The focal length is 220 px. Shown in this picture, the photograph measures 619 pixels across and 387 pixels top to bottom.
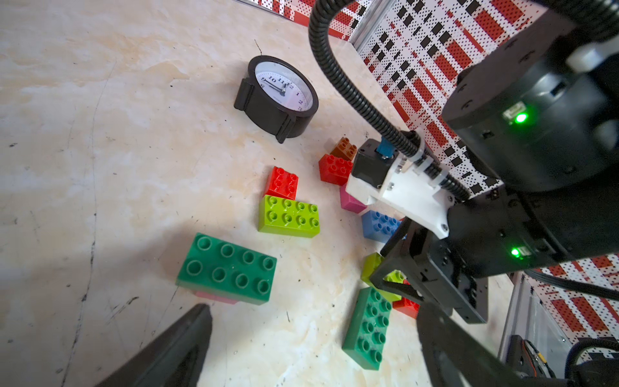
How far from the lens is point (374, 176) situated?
0.613ft

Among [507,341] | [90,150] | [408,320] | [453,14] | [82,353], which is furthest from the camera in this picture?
[453,14]

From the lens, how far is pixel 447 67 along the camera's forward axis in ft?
1.799

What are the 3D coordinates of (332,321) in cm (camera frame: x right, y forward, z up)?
(2.0, 21.9, -12.3)

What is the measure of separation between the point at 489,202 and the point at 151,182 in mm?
274

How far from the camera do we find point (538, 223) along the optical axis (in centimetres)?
13.2

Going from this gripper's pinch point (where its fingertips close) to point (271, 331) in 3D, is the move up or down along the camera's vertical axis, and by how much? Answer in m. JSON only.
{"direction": "down", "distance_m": 0.062}

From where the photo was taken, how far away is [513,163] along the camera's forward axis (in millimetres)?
110

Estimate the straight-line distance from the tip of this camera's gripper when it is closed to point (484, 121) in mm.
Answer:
116

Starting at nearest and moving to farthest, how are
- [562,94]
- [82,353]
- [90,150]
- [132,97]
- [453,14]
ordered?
[562,94] < [82,353] < [90,150] < [132,97] < [453,14]

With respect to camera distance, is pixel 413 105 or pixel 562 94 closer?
pixel 562 94

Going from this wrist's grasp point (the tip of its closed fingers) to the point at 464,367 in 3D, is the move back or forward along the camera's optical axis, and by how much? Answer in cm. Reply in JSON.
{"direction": "back", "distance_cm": 2.8}

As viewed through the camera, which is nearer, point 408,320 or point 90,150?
point 90,150

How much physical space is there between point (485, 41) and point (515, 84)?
22.18 inches

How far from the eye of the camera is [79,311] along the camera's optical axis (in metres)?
0.136

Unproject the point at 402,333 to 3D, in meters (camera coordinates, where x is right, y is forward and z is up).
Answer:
(0.107, 0.258, -0.158)

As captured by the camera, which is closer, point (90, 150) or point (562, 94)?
point (562, 94)

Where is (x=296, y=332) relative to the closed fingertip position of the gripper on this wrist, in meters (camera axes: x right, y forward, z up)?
(-0.015, 0.102, -0.069)

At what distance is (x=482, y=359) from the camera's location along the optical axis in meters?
0.064

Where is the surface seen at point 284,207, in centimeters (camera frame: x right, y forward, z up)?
(-3.0, 22.8, -1.6)

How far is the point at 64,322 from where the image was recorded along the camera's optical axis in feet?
0.429

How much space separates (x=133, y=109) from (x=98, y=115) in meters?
0.027

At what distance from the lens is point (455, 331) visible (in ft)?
0.246

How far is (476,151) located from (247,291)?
16.6 cm

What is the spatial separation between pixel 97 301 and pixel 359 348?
0.671 feet

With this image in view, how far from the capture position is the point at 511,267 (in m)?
0.147

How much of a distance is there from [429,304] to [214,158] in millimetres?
225
